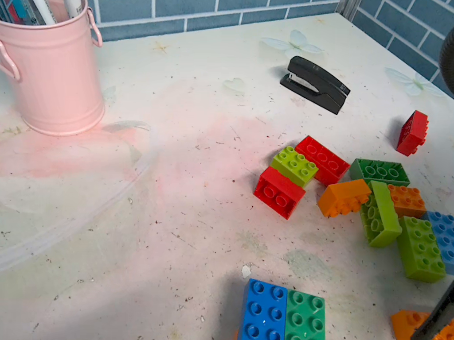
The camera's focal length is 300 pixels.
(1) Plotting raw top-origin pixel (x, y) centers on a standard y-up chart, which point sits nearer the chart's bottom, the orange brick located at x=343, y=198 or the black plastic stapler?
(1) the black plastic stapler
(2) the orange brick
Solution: 1
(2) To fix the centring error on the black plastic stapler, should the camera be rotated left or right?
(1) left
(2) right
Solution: 2
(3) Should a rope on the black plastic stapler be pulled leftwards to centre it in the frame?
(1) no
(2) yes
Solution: 2
